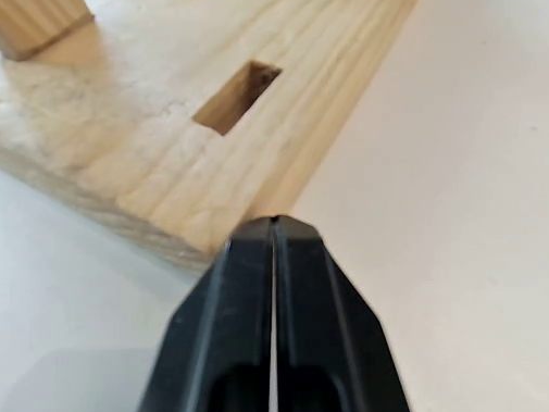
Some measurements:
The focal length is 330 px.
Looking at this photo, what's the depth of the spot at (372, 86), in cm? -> 15.7 cm from the camera.
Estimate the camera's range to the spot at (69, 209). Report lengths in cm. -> 11.6 cm from the camera.
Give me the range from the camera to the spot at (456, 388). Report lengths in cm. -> The spot at (456, 388) sits about 8.4 cm away.
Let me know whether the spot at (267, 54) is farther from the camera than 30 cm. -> no
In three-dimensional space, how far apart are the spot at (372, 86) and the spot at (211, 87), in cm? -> It comes to 8.1 cm.
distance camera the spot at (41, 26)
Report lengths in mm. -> I'd say 121 mm.
